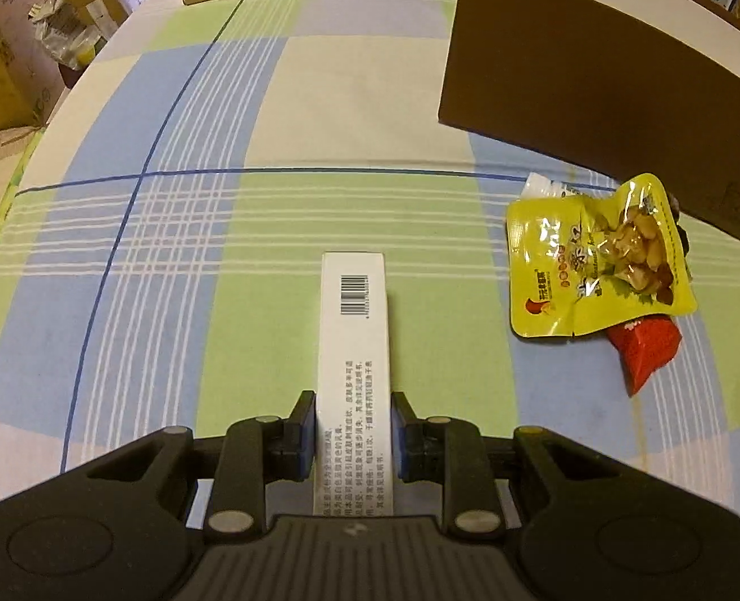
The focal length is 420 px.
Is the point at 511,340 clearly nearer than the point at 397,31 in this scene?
Yes

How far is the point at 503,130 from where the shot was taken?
0.836 feet

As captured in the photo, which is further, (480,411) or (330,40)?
(330,40)

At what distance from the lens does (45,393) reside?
17.3 cm

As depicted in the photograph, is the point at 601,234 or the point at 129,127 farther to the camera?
the point at 129,127

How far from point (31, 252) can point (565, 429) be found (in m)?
0.333

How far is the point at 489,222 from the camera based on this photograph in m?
0.232

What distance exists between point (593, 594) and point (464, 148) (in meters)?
0.260

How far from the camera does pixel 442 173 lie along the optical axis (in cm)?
24.7

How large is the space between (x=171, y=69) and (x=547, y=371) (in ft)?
1.204

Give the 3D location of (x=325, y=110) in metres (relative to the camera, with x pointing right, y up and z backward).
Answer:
(-0.030, 0.132, -0.271)

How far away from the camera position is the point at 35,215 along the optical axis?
227 mm

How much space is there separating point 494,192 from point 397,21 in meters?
0.228

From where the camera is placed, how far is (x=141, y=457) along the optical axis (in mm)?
81

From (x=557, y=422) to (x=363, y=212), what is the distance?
150 mm

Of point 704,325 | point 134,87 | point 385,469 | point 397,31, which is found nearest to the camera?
point 385,469

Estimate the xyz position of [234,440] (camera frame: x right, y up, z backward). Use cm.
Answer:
(-3.1, -3.2, -8.9)

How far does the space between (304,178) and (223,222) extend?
0.055m

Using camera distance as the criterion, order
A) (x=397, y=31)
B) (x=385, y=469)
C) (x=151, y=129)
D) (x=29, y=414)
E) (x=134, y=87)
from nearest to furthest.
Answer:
(x=385, y=469) → (x=29, y=414) → (x=151, y=129) → (x=134, y=87) → (x=397, y=31)

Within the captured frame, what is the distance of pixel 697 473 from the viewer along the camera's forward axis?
0.534 ft

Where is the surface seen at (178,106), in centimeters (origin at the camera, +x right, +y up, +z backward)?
(-14.6, 14.9, -27.4)

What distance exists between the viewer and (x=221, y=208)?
231 mm

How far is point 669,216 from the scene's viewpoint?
0.607ft
